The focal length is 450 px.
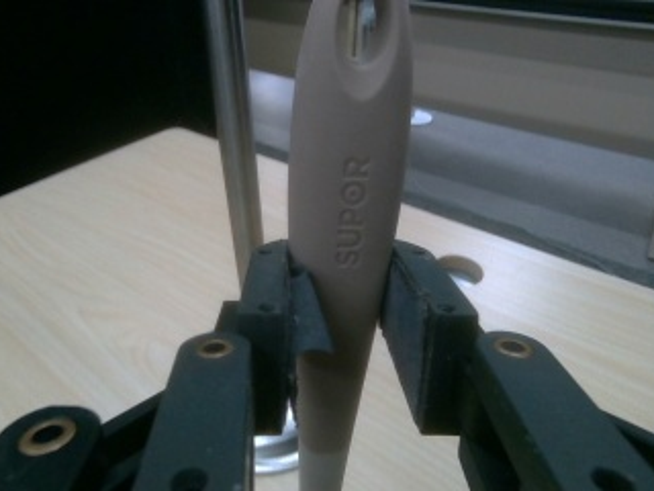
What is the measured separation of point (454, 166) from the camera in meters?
2.265

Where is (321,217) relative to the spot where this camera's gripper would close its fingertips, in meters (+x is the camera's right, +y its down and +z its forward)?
(-0.002, -0.012, -0.025)

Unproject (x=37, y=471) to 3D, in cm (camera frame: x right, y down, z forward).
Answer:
(-3.4, 2.6, 4.9)

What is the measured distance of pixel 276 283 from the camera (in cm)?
8.3

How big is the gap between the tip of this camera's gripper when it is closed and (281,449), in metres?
0.238

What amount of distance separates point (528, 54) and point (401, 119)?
1712 millimetres

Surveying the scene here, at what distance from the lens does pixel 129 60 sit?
1.242m

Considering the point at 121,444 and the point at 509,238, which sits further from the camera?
the point at 509,238

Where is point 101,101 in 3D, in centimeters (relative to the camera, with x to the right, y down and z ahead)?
(-63.5, -40.5, 120.1)

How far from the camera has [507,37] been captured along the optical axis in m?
1.536

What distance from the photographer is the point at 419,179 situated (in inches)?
84.95

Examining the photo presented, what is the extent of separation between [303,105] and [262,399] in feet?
0.175

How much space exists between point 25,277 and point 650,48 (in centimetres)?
169.3

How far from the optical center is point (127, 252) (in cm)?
47.7

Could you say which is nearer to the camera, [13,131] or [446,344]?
[446,344]

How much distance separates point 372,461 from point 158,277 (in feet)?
0.897

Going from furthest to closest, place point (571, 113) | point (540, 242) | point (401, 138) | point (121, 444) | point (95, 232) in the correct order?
point (540, 242) > point (571, 113) > point (95, 232) > point (401, 138) > point (121, 444)

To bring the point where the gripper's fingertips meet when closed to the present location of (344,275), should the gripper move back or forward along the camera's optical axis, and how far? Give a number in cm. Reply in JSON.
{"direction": "back", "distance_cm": 2.0}

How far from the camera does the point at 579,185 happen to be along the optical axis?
2153 millimetres

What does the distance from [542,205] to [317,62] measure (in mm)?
2147

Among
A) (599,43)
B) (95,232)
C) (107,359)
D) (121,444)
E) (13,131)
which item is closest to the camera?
(121,444)

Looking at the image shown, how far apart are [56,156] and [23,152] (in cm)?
9.0

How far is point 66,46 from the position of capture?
1.059 m

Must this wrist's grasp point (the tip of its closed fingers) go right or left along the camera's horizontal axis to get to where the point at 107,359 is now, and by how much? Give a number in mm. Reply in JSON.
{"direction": "left", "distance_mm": 186}

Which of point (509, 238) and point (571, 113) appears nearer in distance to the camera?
point (571, 113)

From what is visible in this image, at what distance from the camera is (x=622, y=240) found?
182.5cm

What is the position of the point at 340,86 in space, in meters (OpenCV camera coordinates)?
(0.002, -0.027, 0.077)
